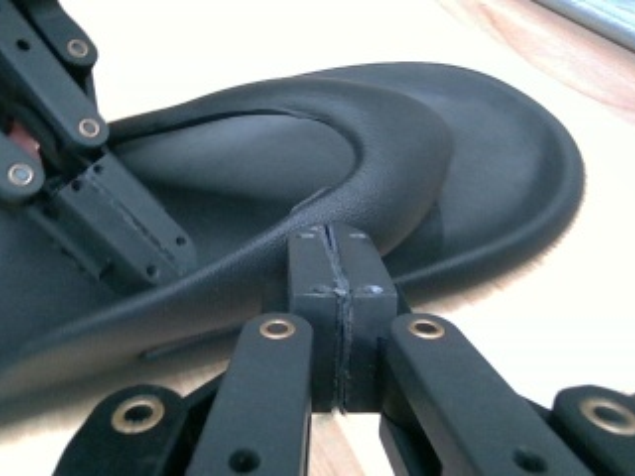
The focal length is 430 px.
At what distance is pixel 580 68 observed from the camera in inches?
7.80

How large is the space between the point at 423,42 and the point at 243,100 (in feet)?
0.45

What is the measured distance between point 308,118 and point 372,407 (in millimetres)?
72

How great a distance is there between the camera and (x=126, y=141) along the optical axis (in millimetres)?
146

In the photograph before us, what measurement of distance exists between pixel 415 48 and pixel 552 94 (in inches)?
2.64

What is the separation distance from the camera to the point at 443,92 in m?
0.18

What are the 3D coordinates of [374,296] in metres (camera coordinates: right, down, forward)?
(0.009, 0.010, 0.073)

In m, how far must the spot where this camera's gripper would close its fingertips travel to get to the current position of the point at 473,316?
0.07

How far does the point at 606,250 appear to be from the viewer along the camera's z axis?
155 mm

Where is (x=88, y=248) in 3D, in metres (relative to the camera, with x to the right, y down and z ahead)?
(-0.051, 0.002, 0.093)

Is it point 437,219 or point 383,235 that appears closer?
point 383,235

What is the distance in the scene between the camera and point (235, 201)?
123 mm

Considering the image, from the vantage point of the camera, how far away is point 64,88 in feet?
0.35

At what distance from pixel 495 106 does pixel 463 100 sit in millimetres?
12

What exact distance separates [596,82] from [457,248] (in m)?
0.12

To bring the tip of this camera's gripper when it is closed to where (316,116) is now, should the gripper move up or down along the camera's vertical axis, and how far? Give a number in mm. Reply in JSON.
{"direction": "up", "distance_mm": 38}

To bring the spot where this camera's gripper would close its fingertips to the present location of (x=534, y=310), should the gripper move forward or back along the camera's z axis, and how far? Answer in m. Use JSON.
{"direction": "forward", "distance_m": 0.035}

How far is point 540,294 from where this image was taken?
0.15 metres

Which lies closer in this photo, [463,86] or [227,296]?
[227,296]

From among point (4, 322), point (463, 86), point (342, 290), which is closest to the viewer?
point (342, 290)

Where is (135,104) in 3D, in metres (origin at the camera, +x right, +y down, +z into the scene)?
(-0.097, -0.072, 0.224)

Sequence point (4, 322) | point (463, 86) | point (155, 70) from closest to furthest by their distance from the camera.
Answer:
point (4, 322)
point (463, 86)
point (155, 70)

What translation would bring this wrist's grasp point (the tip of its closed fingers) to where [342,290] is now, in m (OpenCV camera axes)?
(0.002, 0.002, -0.039)

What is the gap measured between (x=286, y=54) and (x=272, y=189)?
14.0 centimetres

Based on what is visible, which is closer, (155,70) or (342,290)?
(342,290)

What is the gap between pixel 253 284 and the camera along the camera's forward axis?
0.09 meters

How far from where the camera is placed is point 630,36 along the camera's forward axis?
19.6 centimetres
